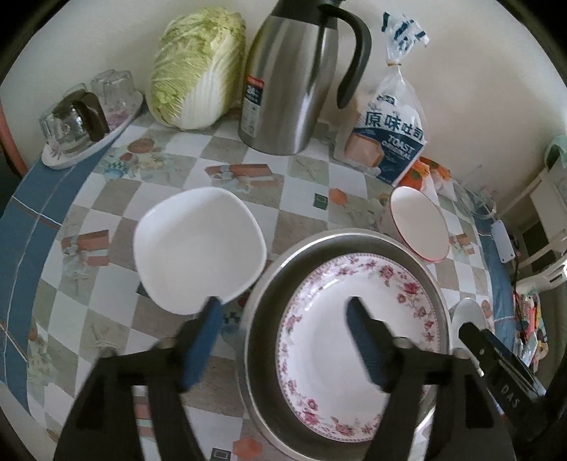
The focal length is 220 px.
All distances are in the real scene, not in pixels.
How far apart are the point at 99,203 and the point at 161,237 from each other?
150 mm

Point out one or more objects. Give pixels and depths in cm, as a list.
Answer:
- checked tablecloth [157,192]: 25.2 cm
- steel thermos jug [291,85]: 22.9 cm

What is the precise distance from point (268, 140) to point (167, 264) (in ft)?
0.743

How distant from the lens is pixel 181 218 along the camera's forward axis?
202mm

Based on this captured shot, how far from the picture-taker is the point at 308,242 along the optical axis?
19.2cm

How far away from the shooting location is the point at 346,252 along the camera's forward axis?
20.0 centimetres

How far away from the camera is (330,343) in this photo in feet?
0.617

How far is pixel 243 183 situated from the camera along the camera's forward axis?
0.285 metres

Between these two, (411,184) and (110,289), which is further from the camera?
(411,184)

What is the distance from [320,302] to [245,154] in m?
0.245

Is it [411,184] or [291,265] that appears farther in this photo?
[411,184]

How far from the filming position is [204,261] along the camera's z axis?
0.225 meters

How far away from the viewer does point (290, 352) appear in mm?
162

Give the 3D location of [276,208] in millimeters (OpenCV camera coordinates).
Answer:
(-7, -45, 277)

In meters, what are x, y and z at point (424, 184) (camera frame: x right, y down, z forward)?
(0.267, -0.112, 0.337)

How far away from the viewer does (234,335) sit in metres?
0.200

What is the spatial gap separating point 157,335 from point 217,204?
14.7 centimetres

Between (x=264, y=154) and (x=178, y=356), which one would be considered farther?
(x=264, y=154)
